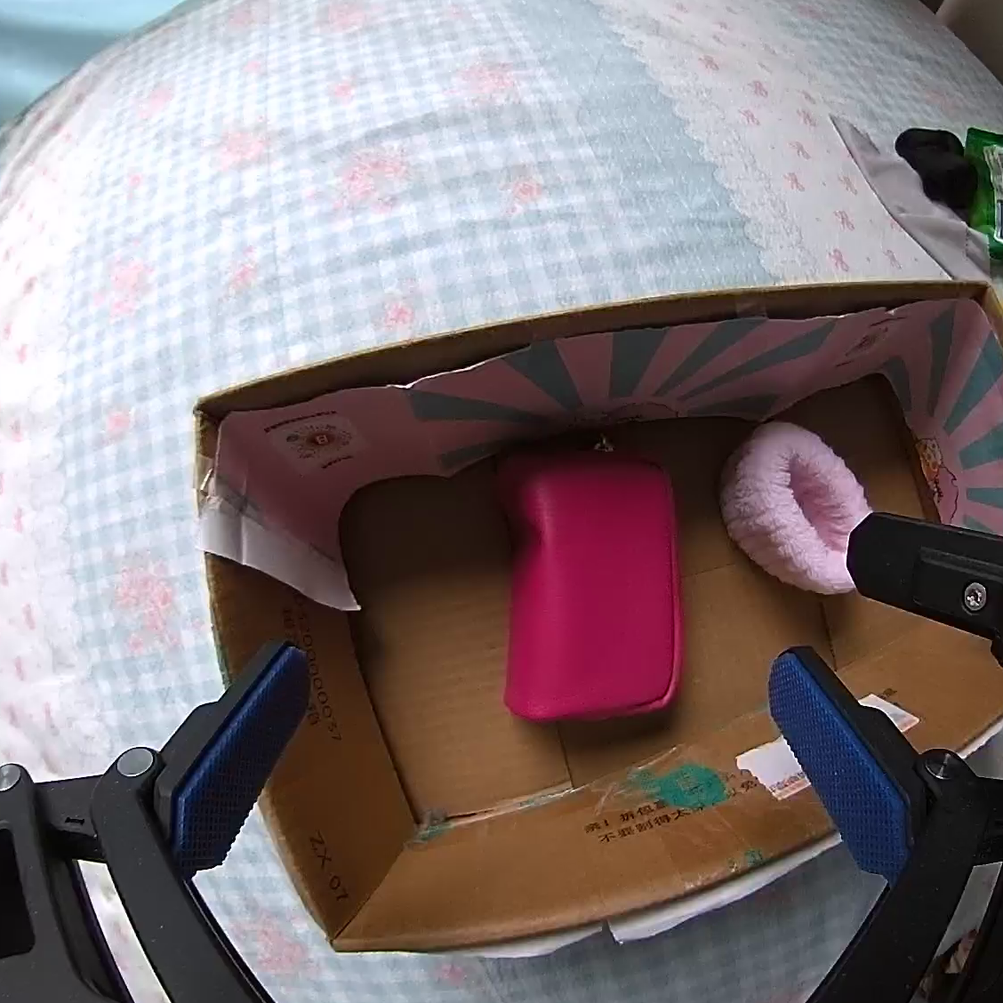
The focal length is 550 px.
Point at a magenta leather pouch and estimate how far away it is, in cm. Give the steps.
Pixel: (593, 639)
Edge pixels: (586, 451), (594, 718)
Size in pixels = √((594 - 586)² + (718 - 451)²) = 267 px
Physical size ≈ 9.8 cm
Depth = focal length · physical size / size in pixels = 550 · 9.8 / 267 = 20.2 cm
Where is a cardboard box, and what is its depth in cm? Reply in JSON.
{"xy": [430, 820], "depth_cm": 20.2}
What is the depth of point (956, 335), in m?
0.195
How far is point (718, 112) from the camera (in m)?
0.290
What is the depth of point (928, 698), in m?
0.164
